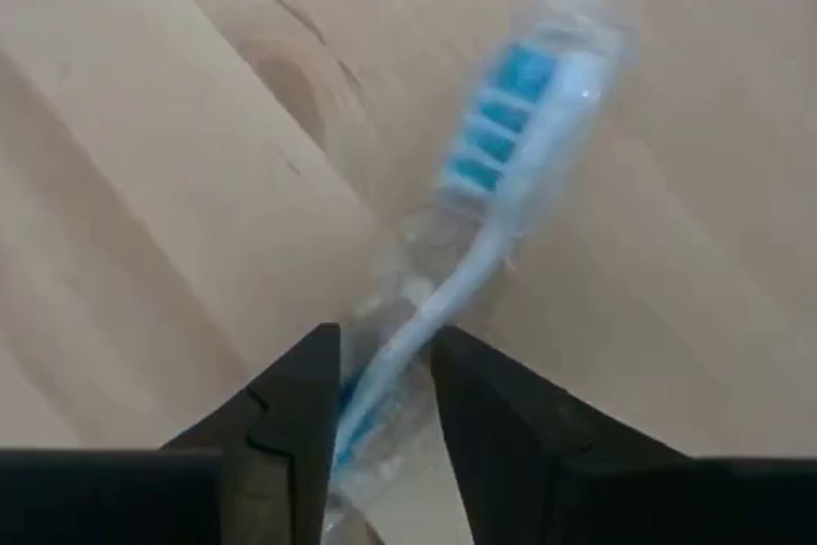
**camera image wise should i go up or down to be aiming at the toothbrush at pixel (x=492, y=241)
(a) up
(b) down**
(a)

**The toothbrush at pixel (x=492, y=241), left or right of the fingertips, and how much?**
1.8 centimetres right

